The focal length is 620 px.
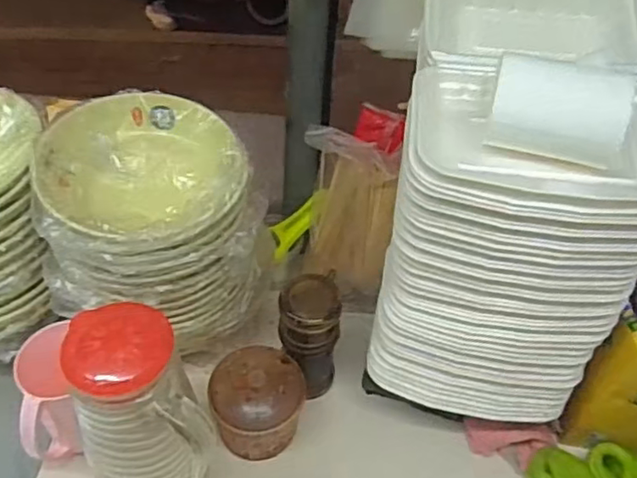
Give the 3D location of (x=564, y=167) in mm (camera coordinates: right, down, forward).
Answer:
(164, -48, 407)

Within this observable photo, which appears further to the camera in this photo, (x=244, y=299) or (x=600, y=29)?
(x=244, y=299)

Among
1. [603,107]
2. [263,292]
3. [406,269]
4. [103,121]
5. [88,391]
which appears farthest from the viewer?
[263,292]

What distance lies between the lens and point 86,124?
56.9 centimetres

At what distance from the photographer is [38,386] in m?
0.521

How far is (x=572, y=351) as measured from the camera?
50.7 cm

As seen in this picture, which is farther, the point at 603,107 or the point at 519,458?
the point at 519,458

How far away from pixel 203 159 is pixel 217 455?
0.925 feet

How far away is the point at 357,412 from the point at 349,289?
0.136 metres

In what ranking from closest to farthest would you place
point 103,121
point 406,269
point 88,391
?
point 88,391
point 406,269
point 103,121

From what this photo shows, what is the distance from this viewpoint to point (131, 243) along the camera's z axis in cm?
48.1

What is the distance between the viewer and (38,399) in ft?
1.691

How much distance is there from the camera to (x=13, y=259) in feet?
1.841

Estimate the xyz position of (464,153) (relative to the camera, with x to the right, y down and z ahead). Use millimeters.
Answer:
(101, -60, 424)

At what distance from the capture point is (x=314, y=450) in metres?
0.622

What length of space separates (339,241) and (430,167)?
1.016 ft

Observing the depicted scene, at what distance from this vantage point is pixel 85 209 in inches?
21.52

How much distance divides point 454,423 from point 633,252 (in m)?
0.294

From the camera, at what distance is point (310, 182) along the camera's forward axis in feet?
2.194

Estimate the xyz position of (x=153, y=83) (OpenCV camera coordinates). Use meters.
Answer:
(-0.736, -0.693, 2.744)

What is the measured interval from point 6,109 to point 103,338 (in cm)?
28.3

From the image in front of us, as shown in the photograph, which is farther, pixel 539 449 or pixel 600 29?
pixel 539 449

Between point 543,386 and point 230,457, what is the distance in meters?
0.296
